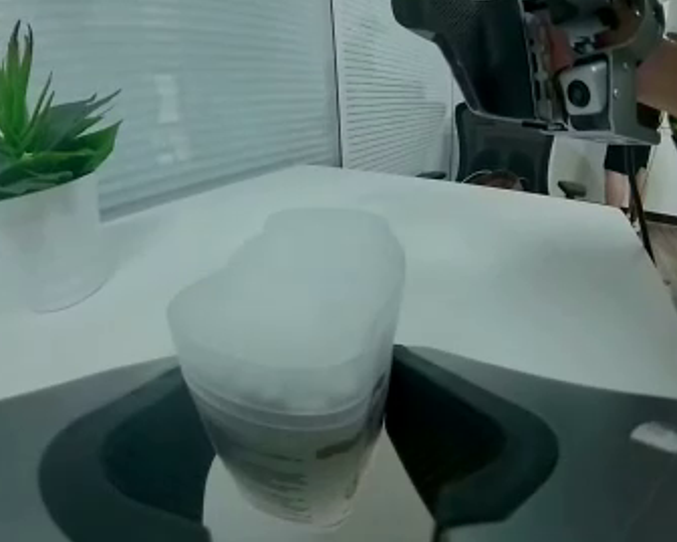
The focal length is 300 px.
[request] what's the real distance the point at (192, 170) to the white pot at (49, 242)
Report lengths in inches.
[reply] 13.4in
